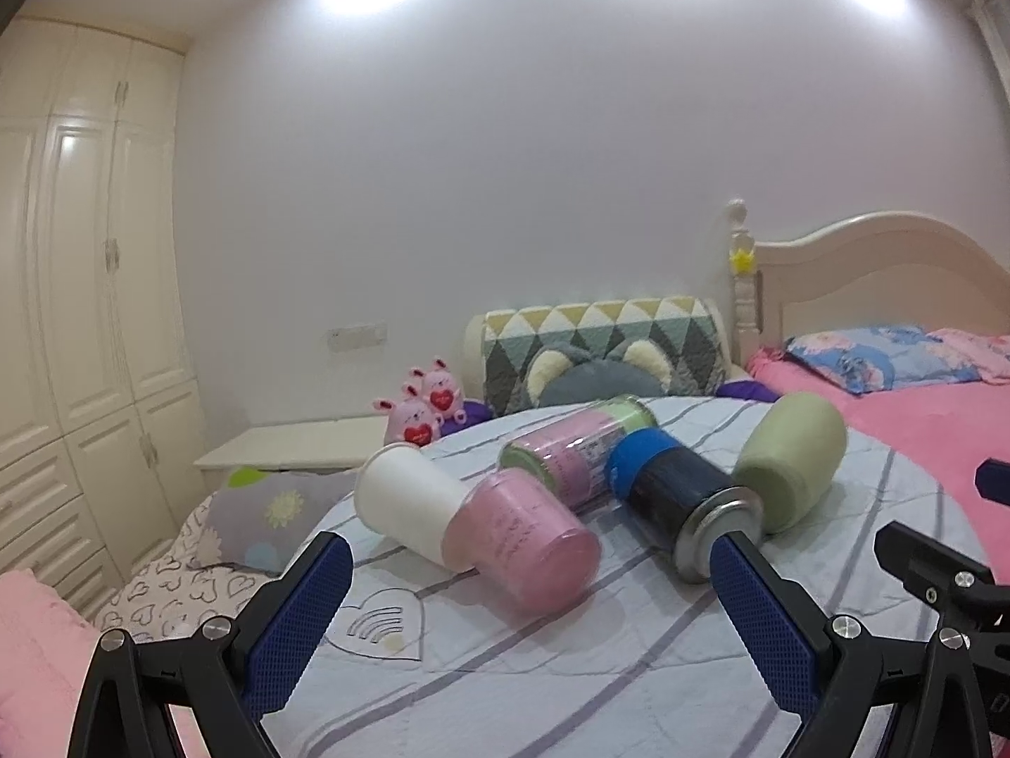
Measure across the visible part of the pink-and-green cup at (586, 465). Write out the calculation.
Real size ≈ 6.8 cm
Opposite edges: (564, 415), (600, 495)
Apparent size = √((600 - 564)² + (495 - 415)²) = 88 px
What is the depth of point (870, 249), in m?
1.08
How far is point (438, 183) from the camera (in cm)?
123.1
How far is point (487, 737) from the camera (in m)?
0.14
